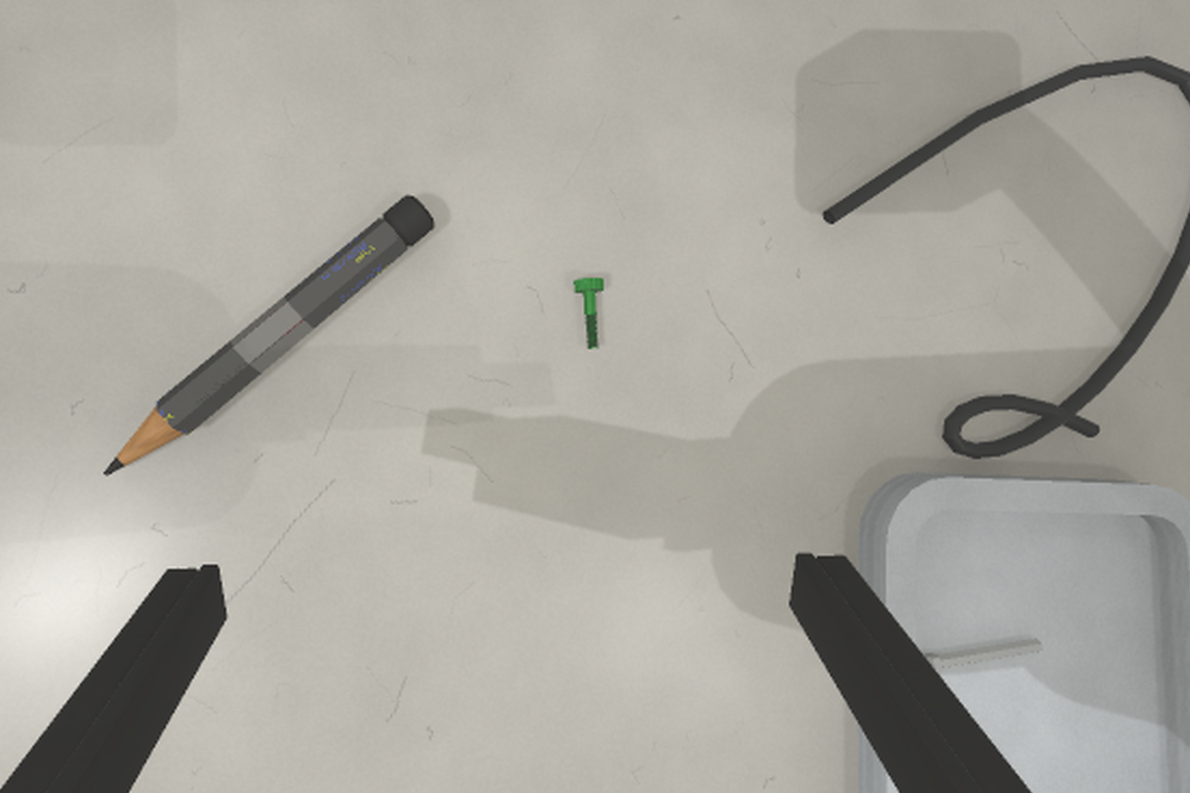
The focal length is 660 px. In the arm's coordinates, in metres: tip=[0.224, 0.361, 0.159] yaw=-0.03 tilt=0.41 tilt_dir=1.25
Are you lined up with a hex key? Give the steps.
Hex key: at (984, 654)
Spot straight below the gripper: (476, 506)
Error right in the image ~ 0.126 m
Error up in the image ~ -0.039 m
Image right, in the arm's axes = (cos(yaw), sin(yaw)) = (cos(-0.03), sin(-0.03)) = (1.000, -0.030)
Image up, in the arm's axes = (-sin(yaw), cos(yaw)) = (0.030, 1.000)
Move = error right * image right + error up * image up = 0.126 * (1.000, -0.030) + (-0.039) * (0.030, 1.000) = (0.125, -0.043) m
Goal = tip + move = (0.224, 0.361) + (0.125, -0.043) = (0.349, 0.318) m
Length of the move = sqrt(0.125**2 + (-0.043)**2) = 0.132 m
Lined up (within 0.02 m)? 0.132 >= 0.02, so no
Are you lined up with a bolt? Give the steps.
Bolt: at (589, 307)
Spot straight below the gripper: (476, 506)
Error right in the image ~ 0.028 m
Error up in the image ~ 0.047 m
Image right, in the arm's axes = (cos(yaw), sin(yaw)) = (cos(-0.03), sin(-0.03)) = (1.000, -0.030)
Image up, in the arm's axes = (-sin(yaw), cos(yaw)) = (0.030, 1.000)
Move = error right * image right + error up * image up = 0.028 * (1.000, -0.030) + 0.047 * (0.030, 1.000) = (0.029, 0.046) m
Goal = tip + move = (0.224, 0.361) + (0.029, 0.046) = (0.253, 0.407) m
Length of the move = sqrt(0.029**2 + 0.046**2) = 0.054 m
Lined up (within 0.02 m)? 0.054 >= 0.02, so no
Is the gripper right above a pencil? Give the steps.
Pencil: at (279, 328)
Spot straight below the gripper: (476, 506)
Error right in the image ~ -0.043 m
Error up in the image ~ 0.042 m
Image right, in the arm's axes = (cos(yaw), sin(yaw)) = (cos(-0.03), sin(-0.03)) = (1.000, -0.030)
Image up, in the arm's axes = (-sin(yaw), cos(yaw)) = (0.030, 1.000)
Move = error right * image right + error up * image up = -0.043 * (1.000, -0.030) + 0.042 * (0.030, 1.000) = (-0.042, 0.043) m
Goal = tip + move = (0.224, 0.361) + (-0.042, 0.043) = (0.182, 0.404) m
Length of the move = sqrt((-0.042)**2 + 0.043**2) = 0.060 m
Lined up (within 0.02 m)? 0.060 >= 0.02, so no
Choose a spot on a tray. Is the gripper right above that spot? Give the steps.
Tray: at (1096, 625)
Spot straight below the gripper: (476, 506)
Error right in the image ~ 0.162 m
Error up in the image ~ -0.036 m
Image right, in the arm's axes = (cos(yaw), sin(yaw)) = (cos(-0.03), sin(-0.03)) = (1.000, -0.030)
Image up, in the arm's axes = (-sin(yaw), cos(yaw)) = (0.030, 1.000)
Move = error right * image right + error up * image up = 0.162 * (1.000, -0.030) + (-0.036) * (0.030, 1.000) = (0.161, -0.041) m
Goal = tip + move = (0.224, 0.361) + (0.161, -0.041) = (0.385, 0.320) m
Length of the move = sqrt(0.161**2 + (-0.041)**2) = 0.166 m
Lined up (within 0.02 m)? 0.166 >= 0.02, so no
